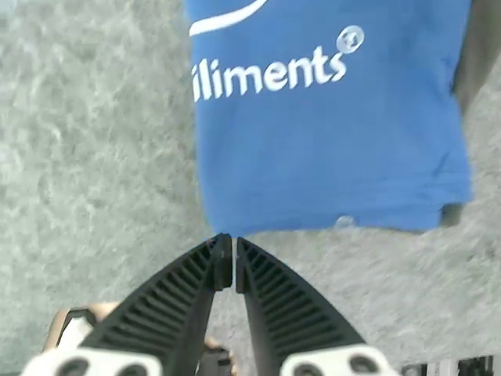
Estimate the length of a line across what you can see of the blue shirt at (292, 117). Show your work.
True span: about 14.3 cm
Edges: (196, 118), (460, 116)
Span in the image = sqrt((460 - 196)^2 + (118 - 116)^2) = 264 px
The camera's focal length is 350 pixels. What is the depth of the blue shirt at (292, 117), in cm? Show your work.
Depth = focal length * true span / span in the image = 350 * 14.3 / 264 = 19.0 cm
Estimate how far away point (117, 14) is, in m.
0.206
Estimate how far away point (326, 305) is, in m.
0.095
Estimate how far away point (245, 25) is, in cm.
18.5
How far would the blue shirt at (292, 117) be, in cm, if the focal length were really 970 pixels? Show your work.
Depth = focal length * true span / span in the image = 970 * 14.3 / 264 = 52.5 cm
